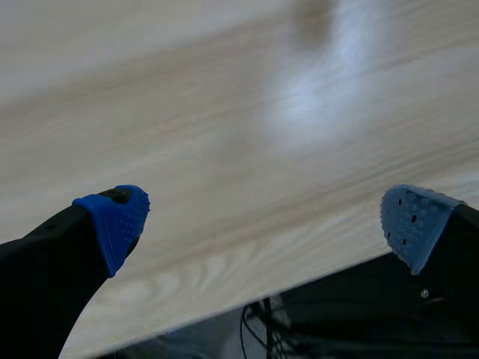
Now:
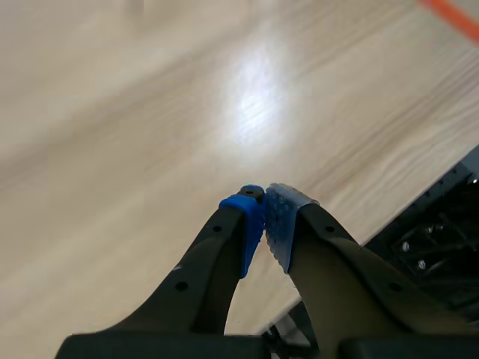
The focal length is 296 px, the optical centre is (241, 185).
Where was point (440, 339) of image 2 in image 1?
on the gripper
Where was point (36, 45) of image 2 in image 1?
out of view
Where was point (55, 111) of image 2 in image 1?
[114, 48]
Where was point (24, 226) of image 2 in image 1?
[64, 149]
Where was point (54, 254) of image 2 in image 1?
[82, 181]
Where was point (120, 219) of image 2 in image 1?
[143, 167]
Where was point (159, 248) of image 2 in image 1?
[169, 205]
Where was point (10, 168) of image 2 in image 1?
[64, 92]
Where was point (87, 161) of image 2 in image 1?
[130, 105]
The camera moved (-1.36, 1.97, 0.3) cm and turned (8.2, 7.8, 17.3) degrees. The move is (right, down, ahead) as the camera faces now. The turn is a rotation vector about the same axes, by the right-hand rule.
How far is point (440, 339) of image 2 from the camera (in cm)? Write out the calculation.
Match in image 1: it moves with the camera, so can't triangulate
Depth by eye ≈ 4.8 cm
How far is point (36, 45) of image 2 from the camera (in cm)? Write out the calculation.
Match in image 1: out of view, so can't triangulate
Depth by eye ≈ 24.6 cm
